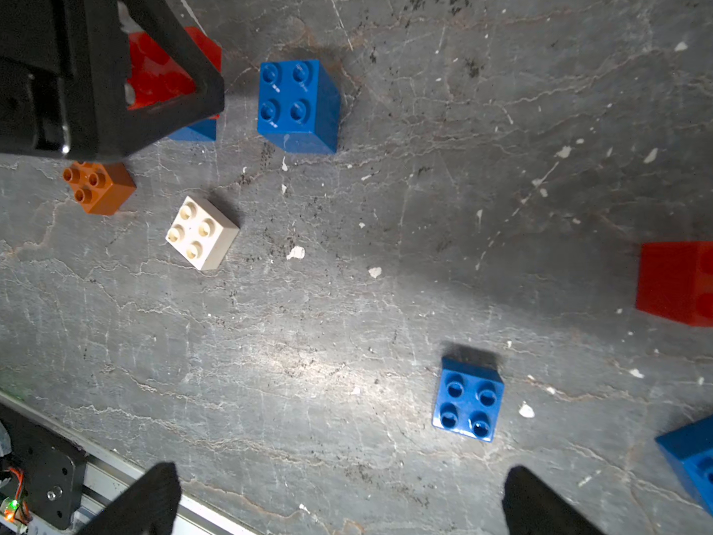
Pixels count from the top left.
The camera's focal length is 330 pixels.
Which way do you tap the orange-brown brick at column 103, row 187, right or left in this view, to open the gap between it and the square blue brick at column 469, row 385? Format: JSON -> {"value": "left"}
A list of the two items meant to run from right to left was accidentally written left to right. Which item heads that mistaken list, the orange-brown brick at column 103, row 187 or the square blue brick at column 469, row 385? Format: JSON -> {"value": "the orange-brown brick"}
